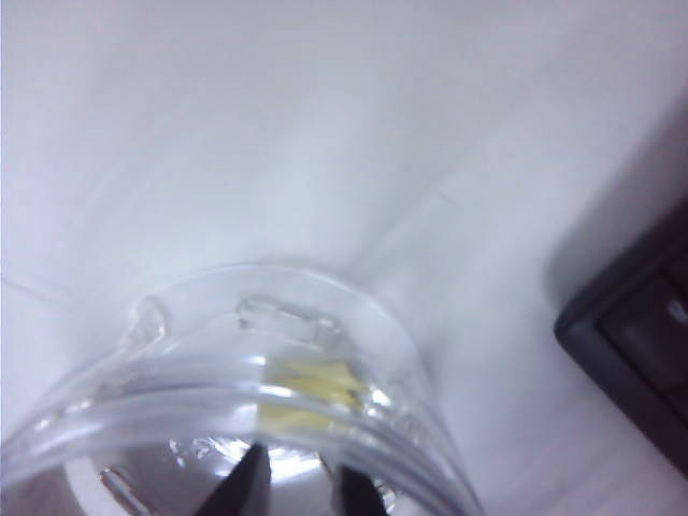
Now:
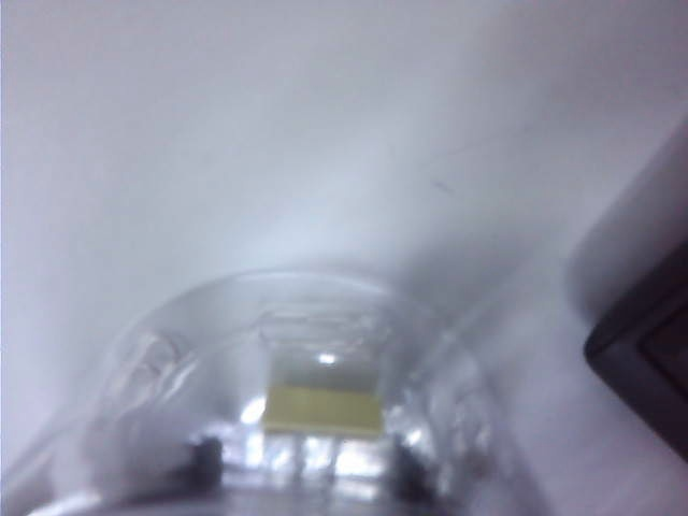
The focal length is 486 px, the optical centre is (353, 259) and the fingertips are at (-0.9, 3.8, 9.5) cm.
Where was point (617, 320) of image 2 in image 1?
[580, 303]
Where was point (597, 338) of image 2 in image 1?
[564, 318]
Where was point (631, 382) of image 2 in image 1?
[589, 354]
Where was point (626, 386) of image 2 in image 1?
[585, 357]
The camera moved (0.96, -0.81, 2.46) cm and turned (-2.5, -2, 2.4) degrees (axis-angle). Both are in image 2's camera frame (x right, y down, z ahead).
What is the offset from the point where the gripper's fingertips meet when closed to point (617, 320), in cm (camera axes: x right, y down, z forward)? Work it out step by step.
In image 1: (580, 303)
Lens distortion: small
Corrected for the turn = (580, 303) rotated by (2.5, 2, -2.4) degrees = (602, 272)
Disparity in y = 272 − 320 = -48 px
Pixels from centre = 272 − 259 = 13 px
Depth = (focal length × move down − pixels from centre × move ahead) / disparity = (486 × (-0.81) − 13 × 2.46) / (-48) = (-393.66 − 31.98) / (-48) = -425.64 / (-48) = 8.9 cm
Right of the camera = (x − centre x) × depth / focal length = (617 − 353) × 8.9 / 486 = 4.8 cm
Down from the camera = (y − centre y) × depth / focal length = (320 − 259) × 8.9 / 486 = 1.1 cm
From the fingertips = (right, down, depth) − fingertips = (4.8, 1.1, 8.9) − (-0.9, 3.8, 9.5) = (5.7, -2.7, -0.6) cm
If I closed now, would that point be between the fingertips? no
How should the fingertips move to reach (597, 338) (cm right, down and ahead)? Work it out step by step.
In image 1: (564, 318)
Lens distortion: small
Corrected for the turn = (564, 318) rotated by (2.5, 2, -2.4) degrees = (585, 288)
Disparity in y = 288 − 338 = -50 px
Pixels from centre = 288 − 259 = 29 px
Depth = (focal length × move down − pixels from centre × move ahead) / disparity = (486 × (-0.81) − 29 × 2.46) / (-50) = (-393.66 − 71.34) / (-50) = -465 / (-50) = 9.3 cm
Right of the camera = (x − centre x) × depth / focal length = (597 − 353) × 9.3 / 486 = 4.7 cm
Down from the camera = (y − centre y) × depth / focal length = (338 − 259) × 9.3 / 486 = 1.5 cm
From the fingertips = (right, down, depth) − fingertips = (4.7, 1.5, 9.3) − (-0.9, 3.8, 9.5) = (5.6, -2.3, -0.2) cm
If I closed now, would that point be between the fingertips? no
